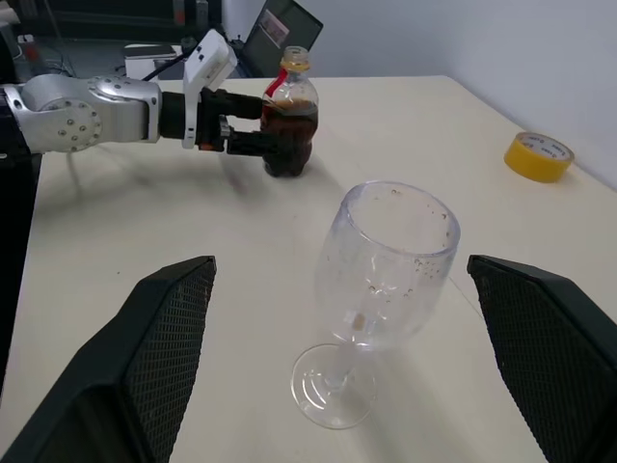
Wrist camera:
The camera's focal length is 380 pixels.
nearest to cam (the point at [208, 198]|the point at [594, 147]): the point at [208, 198]
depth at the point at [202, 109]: 39 cm
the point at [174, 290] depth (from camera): 8 cm
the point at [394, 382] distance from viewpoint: 30 cm
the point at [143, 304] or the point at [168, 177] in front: the point at [143, 304]
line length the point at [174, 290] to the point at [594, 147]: 73 cm
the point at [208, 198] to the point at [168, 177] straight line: 6 cm
